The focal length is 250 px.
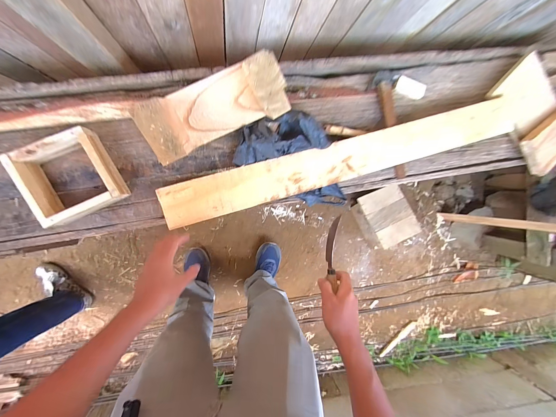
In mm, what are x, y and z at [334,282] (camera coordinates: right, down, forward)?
(112, 146, 493)

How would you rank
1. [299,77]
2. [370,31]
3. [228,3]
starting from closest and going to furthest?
[228,3] < [299,77] < [370,31]

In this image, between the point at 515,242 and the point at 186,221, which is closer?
the point at 186,221

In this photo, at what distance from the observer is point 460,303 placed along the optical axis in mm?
1561

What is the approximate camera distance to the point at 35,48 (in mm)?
592

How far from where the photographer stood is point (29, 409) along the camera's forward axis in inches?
11.33

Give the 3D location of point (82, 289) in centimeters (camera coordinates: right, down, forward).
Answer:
(-92.5, 38.4, 117.9)

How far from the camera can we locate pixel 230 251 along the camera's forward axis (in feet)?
3.995

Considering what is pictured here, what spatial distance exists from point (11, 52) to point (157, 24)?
0.376m

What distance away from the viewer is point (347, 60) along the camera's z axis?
0.631m

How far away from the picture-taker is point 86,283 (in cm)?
121.3

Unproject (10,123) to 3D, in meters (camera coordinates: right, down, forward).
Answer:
(-0.530, -0.169, 0.492)

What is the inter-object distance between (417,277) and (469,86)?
1.063 meters

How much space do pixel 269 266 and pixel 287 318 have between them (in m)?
0.491

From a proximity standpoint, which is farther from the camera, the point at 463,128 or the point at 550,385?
the point at 550,385

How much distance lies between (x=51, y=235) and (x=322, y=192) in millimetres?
639

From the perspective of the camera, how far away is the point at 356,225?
129.7cm

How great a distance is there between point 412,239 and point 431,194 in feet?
1.047

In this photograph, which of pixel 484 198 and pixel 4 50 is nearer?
pixel 4 50

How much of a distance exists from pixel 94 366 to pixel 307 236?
1.016 meters

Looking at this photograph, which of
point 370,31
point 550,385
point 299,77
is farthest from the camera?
point 550,385

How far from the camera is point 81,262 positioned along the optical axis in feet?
3.915

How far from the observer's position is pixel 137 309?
398mm
